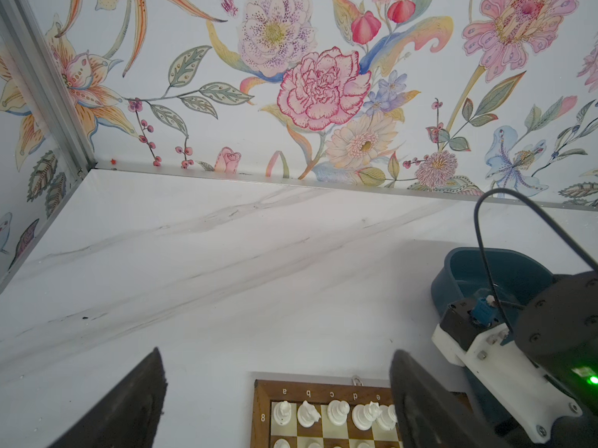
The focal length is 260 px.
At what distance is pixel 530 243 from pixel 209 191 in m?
0.614

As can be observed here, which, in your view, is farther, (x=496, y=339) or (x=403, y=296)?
(x=403, y=296)

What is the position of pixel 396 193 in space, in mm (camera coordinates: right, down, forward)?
(205, -62, 576)

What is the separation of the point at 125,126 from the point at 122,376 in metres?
0.394

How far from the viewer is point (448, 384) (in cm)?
33.2

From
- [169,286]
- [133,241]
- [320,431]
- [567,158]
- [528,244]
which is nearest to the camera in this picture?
[320,431]

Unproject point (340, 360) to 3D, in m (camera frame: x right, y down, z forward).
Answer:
(0.048, 0.154, 0.323)

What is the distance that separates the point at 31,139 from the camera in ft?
1.225

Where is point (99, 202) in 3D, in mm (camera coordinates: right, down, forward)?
(-331, -34, 402)

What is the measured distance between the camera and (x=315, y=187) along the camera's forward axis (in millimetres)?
538

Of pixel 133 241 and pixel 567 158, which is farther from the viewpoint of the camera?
pixel 567 158

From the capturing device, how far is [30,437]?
22.1 centimetres

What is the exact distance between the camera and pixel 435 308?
0.398m

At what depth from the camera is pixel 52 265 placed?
323 mm

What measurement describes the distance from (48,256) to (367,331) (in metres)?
0.443

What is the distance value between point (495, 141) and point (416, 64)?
0.257m

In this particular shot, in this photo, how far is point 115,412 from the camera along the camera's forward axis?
0.065m

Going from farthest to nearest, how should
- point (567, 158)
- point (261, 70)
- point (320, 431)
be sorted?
1. point (567, 158)
2. point (261, 70)
3. point (320, 431)

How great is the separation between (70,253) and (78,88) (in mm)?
262

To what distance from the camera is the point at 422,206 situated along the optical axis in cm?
55.1

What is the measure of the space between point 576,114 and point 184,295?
769 millimetres

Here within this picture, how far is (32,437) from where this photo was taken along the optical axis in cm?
22.1

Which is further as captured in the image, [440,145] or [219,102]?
[440,145]
